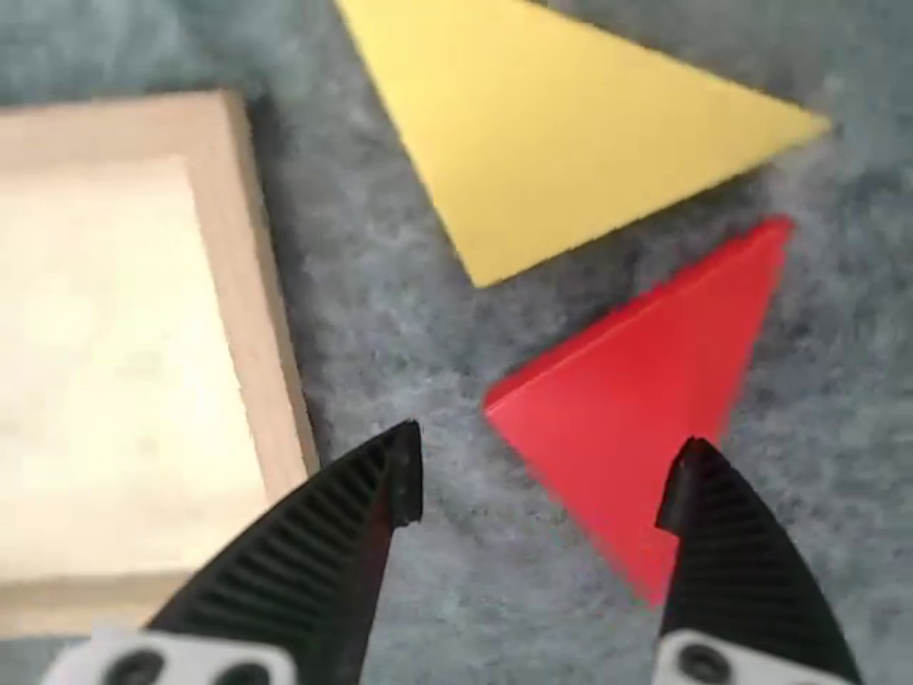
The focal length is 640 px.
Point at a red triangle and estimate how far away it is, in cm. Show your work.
Position in the image: (642, 401)
Edge pixels: (551, 350), (728, 414)
Apparent span = sqrt((728 - 551)**2 + (414 - 350)**2) = 188 px
Real span ~ 3.9 cm
Distance from the camera = focal length * real span / apparent span = 640 * 3.9 / 188 = 13.3 cm
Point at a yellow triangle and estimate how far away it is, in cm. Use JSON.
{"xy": [557, 129], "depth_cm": 11.6}
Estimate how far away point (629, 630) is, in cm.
16.7
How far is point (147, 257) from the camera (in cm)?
13.0
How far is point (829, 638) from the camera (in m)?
0.08
